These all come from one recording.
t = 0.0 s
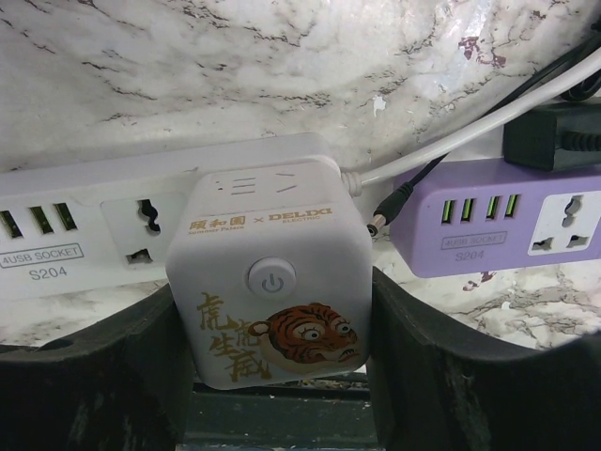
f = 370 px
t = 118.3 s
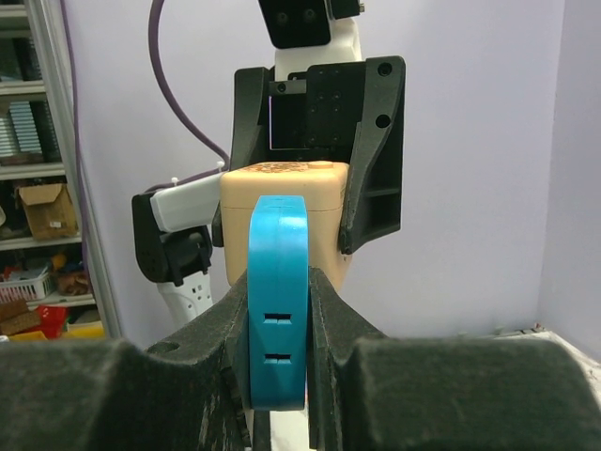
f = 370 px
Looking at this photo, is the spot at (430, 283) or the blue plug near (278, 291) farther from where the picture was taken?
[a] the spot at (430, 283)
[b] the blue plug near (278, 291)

a

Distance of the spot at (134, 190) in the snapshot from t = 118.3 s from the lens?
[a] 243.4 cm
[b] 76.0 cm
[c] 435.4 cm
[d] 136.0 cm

b

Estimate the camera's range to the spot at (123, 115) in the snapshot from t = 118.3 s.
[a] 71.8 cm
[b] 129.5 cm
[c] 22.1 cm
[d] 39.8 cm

a

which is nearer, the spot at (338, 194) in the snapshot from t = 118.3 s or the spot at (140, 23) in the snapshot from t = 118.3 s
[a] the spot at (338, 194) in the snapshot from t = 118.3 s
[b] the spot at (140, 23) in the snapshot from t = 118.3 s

a

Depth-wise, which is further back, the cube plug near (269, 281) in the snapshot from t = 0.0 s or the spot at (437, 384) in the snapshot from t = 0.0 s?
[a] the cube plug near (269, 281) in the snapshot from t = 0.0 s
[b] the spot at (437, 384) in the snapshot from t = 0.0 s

a

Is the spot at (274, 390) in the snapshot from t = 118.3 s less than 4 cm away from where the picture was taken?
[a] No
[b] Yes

a

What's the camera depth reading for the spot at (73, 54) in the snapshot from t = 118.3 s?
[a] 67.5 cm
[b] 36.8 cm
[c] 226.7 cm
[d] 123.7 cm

a

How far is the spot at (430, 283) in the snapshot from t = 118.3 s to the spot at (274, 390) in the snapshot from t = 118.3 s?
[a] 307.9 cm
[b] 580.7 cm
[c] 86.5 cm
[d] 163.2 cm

c

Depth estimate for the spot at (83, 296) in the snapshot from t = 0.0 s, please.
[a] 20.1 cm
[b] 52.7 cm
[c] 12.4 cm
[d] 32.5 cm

a

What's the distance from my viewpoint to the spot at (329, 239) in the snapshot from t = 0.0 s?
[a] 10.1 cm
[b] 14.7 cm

a

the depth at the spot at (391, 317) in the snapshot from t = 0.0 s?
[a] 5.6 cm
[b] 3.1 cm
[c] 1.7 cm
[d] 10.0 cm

d

